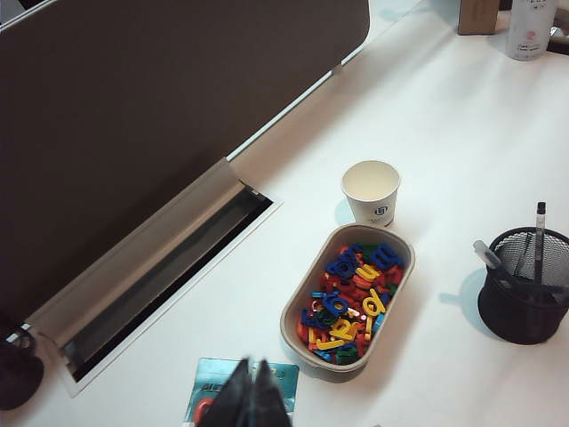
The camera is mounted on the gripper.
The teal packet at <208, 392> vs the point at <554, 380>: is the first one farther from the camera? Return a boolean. true
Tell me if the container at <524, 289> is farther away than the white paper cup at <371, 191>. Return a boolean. false
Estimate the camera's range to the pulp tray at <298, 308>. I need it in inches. 19.2 in or so.
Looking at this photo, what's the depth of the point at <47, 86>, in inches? The camera is 17.9 in from the point at <47, 86>.
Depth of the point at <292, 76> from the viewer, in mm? It's roughly 725 mm from the lens.
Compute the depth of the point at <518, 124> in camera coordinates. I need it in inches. About 24.7 in.
